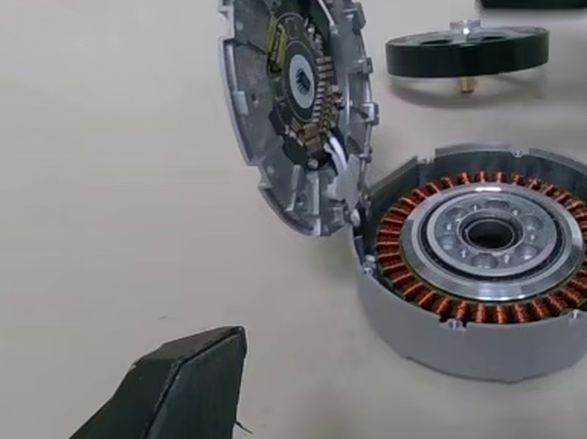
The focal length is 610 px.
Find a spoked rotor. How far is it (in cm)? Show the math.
Location: (468, 52)
Endpoints: (386, 56), (548, 56)
Apparent size = 548 - 386 = 162 px
True size: about 7.2 cm
Distance from the camera = focal length * true size / apparent size = 610 * 7.2 / 162 = 27.1 cm
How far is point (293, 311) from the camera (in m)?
0.187
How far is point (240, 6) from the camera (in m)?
0.129
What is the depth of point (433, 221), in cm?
18.2
